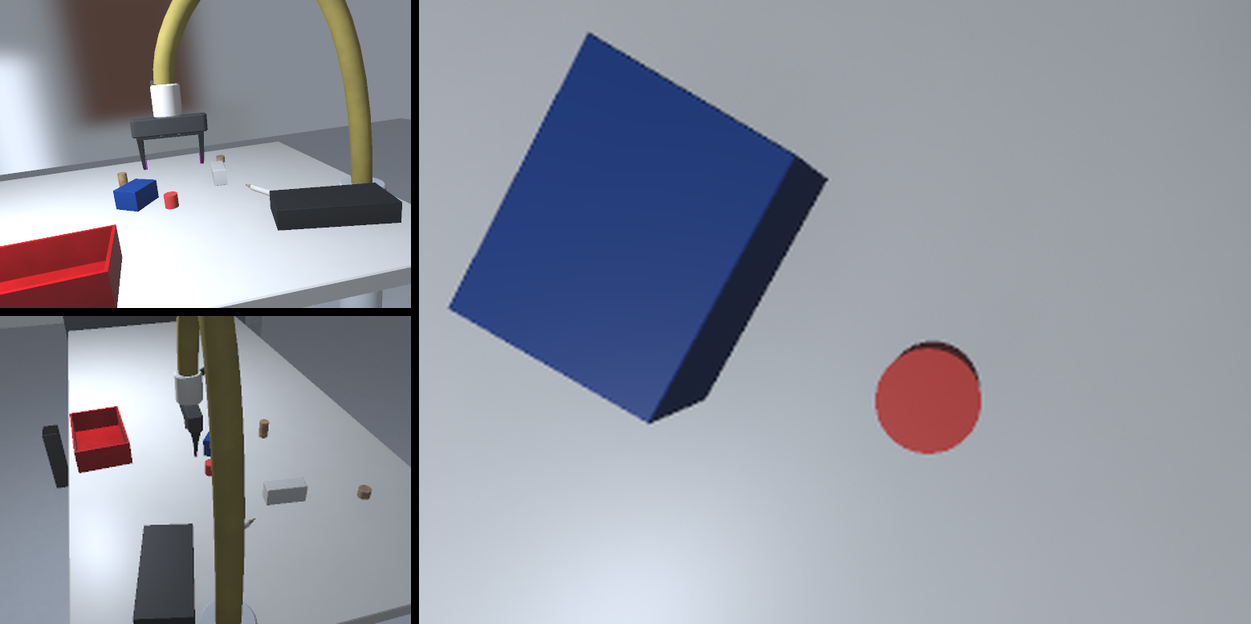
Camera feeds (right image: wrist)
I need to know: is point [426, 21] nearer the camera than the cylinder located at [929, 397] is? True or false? false
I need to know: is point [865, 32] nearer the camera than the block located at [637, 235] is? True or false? false
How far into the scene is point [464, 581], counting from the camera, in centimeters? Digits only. 27.9
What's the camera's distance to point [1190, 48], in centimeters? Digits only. 23.2
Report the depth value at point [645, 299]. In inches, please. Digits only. 8.5
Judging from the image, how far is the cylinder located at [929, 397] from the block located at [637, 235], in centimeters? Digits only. 9.1
